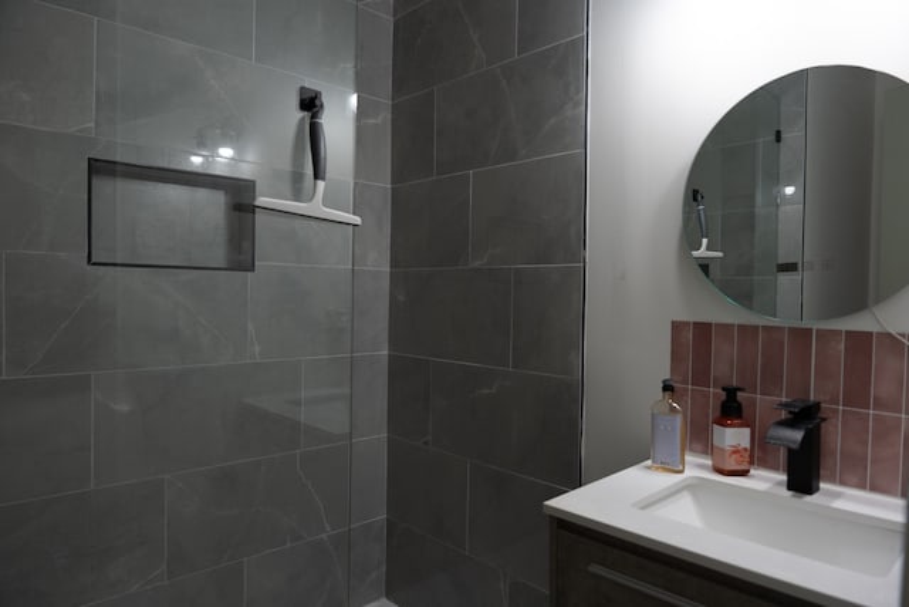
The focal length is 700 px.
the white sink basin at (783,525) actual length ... 0.5m.
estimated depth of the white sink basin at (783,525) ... 1.2m.
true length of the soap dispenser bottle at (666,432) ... 0.2m.
